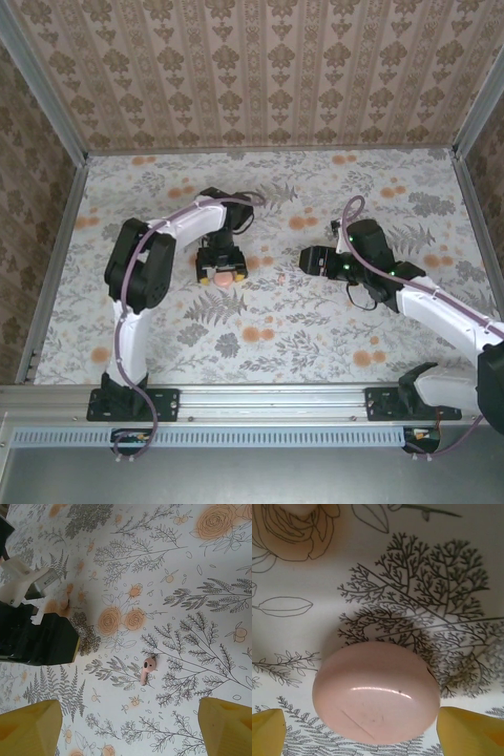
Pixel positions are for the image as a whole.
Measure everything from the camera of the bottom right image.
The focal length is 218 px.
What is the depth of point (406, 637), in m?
0.081
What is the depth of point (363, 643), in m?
0.079
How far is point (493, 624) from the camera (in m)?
0.073
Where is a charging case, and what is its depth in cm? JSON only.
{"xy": [376, 692], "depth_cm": 7.1}
